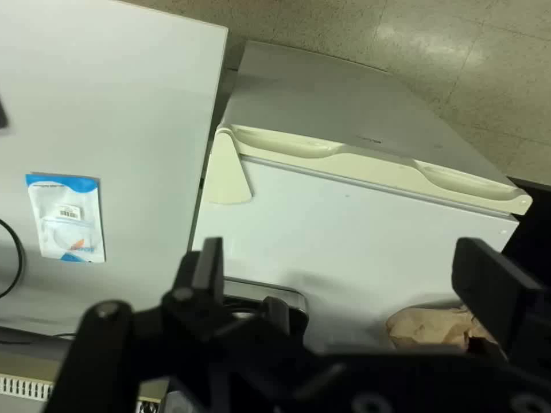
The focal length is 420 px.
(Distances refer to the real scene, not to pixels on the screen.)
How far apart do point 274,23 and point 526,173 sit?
0.990 meters

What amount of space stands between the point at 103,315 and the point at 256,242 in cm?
54.7

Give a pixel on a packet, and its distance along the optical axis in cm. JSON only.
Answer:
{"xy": [66, 218], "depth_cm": 74.4}

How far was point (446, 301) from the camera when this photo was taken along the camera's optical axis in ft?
2.261

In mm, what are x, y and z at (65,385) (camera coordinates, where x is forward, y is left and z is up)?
(81, 41, -35)

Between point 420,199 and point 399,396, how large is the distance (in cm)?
54.9

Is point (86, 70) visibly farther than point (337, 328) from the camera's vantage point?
No

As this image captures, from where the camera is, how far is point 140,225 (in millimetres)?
753

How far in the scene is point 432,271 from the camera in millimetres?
660

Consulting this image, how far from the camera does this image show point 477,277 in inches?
5.76

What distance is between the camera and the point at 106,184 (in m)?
0.709

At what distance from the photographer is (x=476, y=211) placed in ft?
1.984

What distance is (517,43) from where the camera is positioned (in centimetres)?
127.0

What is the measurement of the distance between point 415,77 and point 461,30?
6.77 inches

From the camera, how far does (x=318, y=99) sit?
0.795 m

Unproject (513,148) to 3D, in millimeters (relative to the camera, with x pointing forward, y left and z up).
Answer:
(1434, -793, 194)

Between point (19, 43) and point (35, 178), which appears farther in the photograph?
point (35, 178)

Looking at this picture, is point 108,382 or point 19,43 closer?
point 108,382
